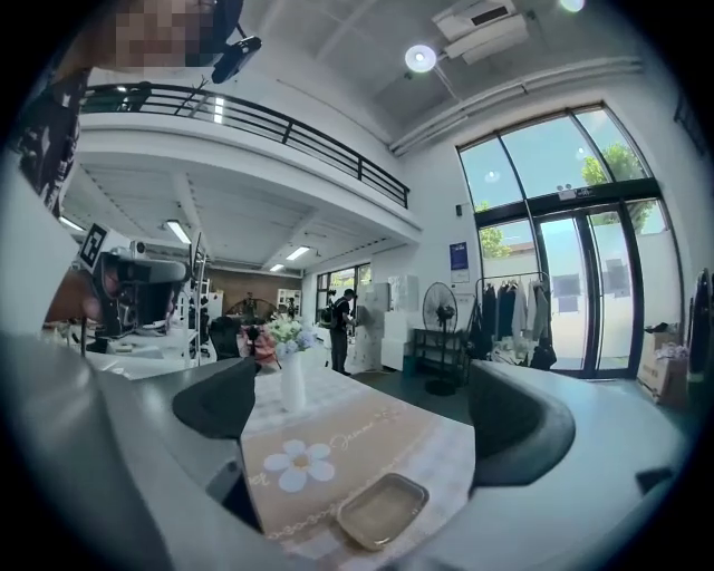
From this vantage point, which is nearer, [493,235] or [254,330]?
[254,330]

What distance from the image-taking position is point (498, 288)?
84.50 inches

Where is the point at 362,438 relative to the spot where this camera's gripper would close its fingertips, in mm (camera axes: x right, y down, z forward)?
(24, 438, 305)

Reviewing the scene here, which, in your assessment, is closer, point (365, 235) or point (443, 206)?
point (443, 206)

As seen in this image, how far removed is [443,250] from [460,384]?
7.646 ft

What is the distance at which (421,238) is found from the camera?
11.188 feet

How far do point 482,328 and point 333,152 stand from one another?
3725 mm

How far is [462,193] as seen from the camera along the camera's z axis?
274.5 cm

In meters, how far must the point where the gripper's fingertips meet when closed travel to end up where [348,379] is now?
0.918

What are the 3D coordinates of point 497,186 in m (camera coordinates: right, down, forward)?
(2.653, -1.794, 2.389)

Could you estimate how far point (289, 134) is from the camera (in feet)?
6.269

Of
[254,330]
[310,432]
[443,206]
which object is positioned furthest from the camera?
[443,206]

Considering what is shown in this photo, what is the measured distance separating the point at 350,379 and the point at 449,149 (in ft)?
15.075

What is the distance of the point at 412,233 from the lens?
10.746 feet

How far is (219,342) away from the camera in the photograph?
78.11 inches

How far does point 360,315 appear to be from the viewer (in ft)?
12.573

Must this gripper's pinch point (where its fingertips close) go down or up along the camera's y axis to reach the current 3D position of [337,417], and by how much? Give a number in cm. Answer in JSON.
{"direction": "down", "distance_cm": 45.1}

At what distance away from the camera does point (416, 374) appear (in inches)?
106.73

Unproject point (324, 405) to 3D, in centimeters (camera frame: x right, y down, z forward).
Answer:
(-13.4, 51.1, 59.7)

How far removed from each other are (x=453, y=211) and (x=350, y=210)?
208.5cm

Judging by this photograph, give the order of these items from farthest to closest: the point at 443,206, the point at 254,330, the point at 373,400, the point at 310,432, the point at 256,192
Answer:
the point at 443,206, the point at 256,192, the point at 254,330, the point at 373,400, the point at 310,432

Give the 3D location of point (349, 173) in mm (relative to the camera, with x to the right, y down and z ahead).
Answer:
(-122, -1905, 2671)

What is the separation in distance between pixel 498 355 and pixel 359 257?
12.907 ft

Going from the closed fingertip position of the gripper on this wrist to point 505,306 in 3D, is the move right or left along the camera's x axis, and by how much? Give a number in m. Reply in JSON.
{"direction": "right", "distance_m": 2.075}

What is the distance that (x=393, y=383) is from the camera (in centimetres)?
242.6

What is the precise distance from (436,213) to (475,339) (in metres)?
2.493
